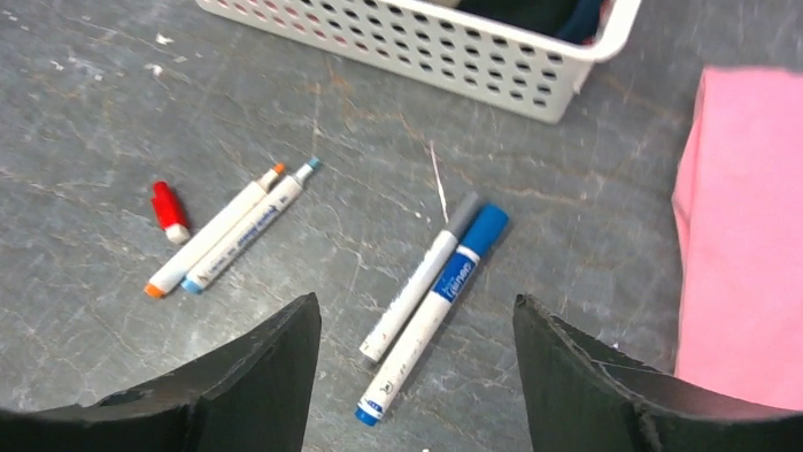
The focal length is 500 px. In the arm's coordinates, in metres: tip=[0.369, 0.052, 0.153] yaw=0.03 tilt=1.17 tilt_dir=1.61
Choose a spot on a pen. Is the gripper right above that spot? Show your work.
Pen: pixel (375, 345)
Going straight down, the gripper lands at: (422, 344)
Offset right in the image: about -0.027 m
Offset up in the image: about -0.001 m
Image right, in the arm's axes = (cos(yaw), sin(yaw)) = (cos(0.03), sin(0.03)) = (1.000, 0.030)
Image up, in the arm's axes = (-sin(yaw), cos(yaw)) = (-0.030, 1.000)
Move = offset right * image right + offset up * image up = -0.027 * (1.000, 0.030) + (-0.001) * (-0.030, 1.000) = (-0.027, -0.002) m
Goal = tip + move = (0.369, 0.052) + (-0.027, -0.002) = (0.342, 0.050) m
Distance to move = sqrt((-0.027)^2 + (-0.002)^2) = 0.027 m
Lined up (within 0.02 m)? 0.027 >= 0.02, so no
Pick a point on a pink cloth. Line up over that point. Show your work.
Pink cloth: pixel (794, 184)
Going straight down, the gripper lands at: (422, 344)
Offset right in the image: about 0.206 m
Offset up in the image: about 0.083 m
Image right, in the arm's axes = (cos(yaw), sin(yaw)) = (cos(0.03), sin(0.03)) = (1.000, 0.030)
Image up, in the arm's axes = (-sin(yaw), cos(yaw)) = (-0.030, 1.000)
Move = offset right * image right + offset up * image up = 0.206 * (1.000, 0.030) + 0.083 * (-0.030, 1.000) = (0.204, 0.089) m
Goal = tip + move = (0.369, 0.052) + (0.204, 0.089) = (0.573, 0.141) m
Distance to move = sqrt(0.204^2 + 0.089^2) = 0.223 m
Already lined up (within 0.02 m)? 0.223 >= 0.02, so no
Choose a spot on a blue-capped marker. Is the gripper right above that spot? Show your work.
Blue-capped marker: pixel (489, 224)
Going straight down, the gripper lands at: (422, 344)
Offset right in the image: about 0.040 m
Offset up in the image: about 0.068 m
Image right, in the arm's axes = (cos(yaw), sin(yaw)) = (cos(0.03), sin(0.03)) = (1.000, 0.030)
Image up, in the arm's axes = (-sin(yaw), cos(yaw)) = (-0.030, 1.000)
Move = offset right * image right + offset up * image up = 0.040 * (1.000, 0.030) + 0.068 * (-0.030, 1.000) = (0.038, 0.069) m
Goal = tip + move = (0.369, 0.052) + (0.038, 0.069) = (0.407, 0.121) m
Distance to move = sqrt(0.038^2 + 0.069^2) = 0.079 m
Lined up (within 0.02 m)? 0.079 >= 0.02, so no
